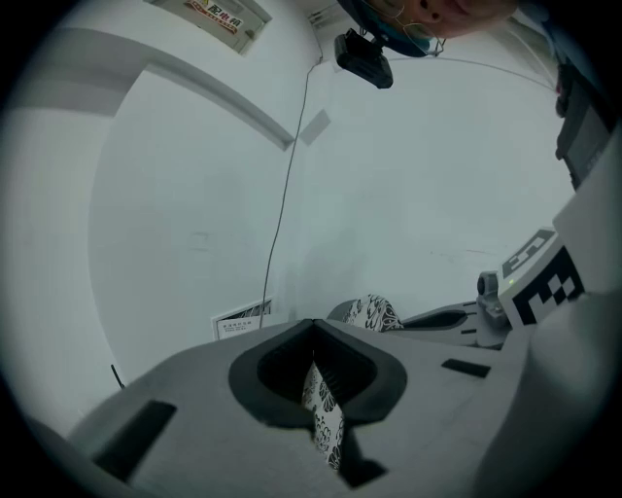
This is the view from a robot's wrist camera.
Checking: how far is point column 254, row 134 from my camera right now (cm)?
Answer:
Its depth is about 47.7 cm.
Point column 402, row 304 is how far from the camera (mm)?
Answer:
Its depth is about 502 mm.
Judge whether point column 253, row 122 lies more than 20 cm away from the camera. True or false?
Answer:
true
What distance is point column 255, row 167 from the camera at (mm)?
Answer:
That's 518 mm.
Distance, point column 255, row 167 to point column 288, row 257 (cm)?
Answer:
Roughly 42.7 cm in a straight line.
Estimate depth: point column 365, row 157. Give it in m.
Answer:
Roughly 0.567 m from the viewpoint.
